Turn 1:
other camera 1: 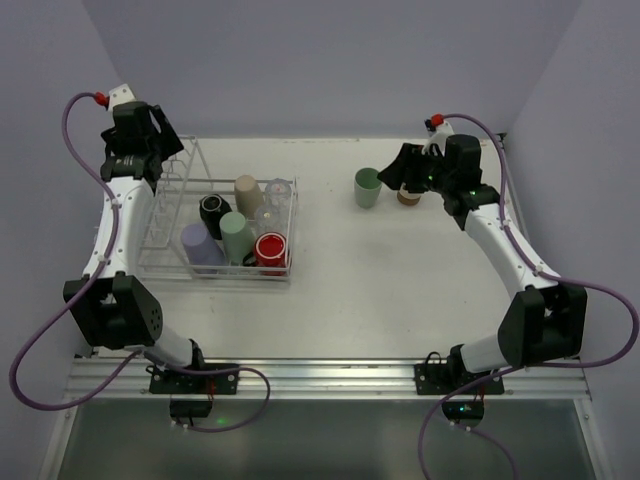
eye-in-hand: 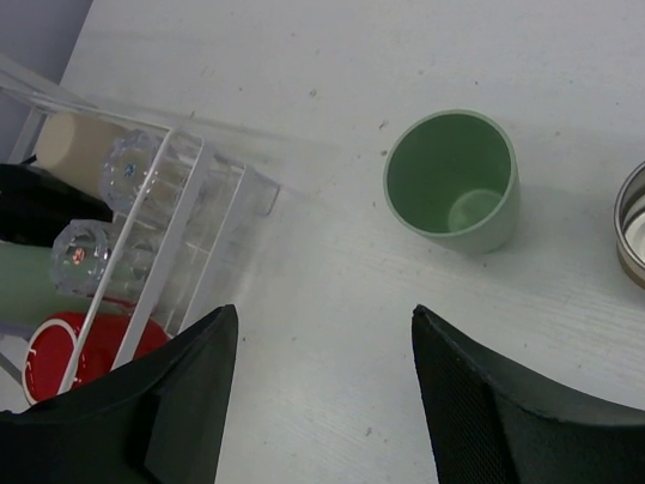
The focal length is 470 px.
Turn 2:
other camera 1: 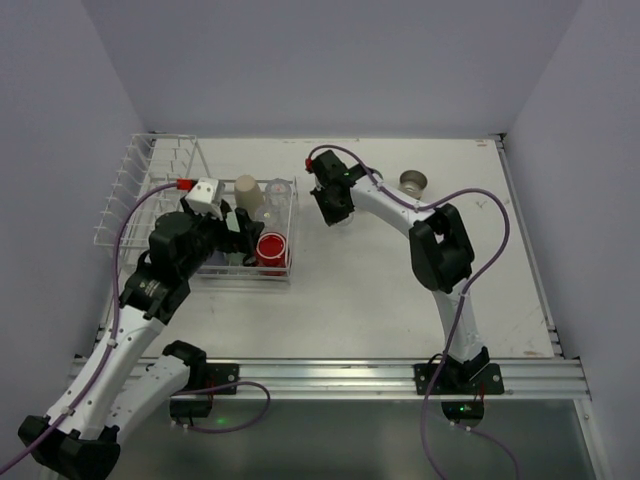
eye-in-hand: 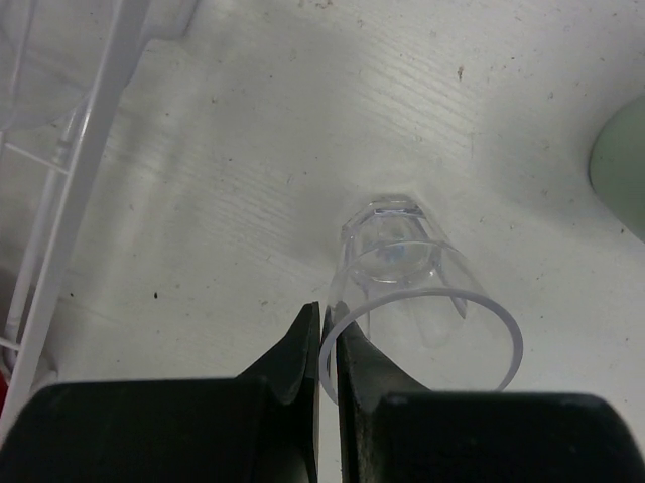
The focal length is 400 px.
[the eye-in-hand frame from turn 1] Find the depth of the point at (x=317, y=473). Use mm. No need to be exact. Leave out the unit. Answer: 378
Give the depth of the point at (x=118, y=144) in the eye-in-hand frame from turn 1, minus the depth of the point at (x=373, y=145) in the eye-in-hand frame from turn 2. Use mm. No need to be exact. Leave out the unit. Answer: 211
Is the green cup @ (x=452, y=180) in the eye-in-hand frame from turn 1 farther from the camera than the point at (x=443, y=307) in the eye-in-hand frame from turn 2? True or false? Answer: True.
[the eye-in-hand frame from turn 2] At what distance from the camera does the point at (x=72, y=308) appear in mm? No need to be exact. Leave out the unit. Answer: 203
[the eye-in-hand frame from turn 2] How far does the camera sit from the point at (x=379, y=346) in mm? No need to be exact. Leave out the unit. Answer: 95
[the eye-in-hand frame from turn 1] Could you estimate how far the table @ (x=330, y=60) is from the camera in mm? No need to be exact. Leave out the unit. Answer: 468
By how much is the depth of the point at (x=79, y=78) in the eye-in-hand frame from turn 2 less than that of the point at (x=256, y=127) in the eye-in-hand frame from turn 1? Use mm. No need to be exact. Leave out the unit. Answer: 337
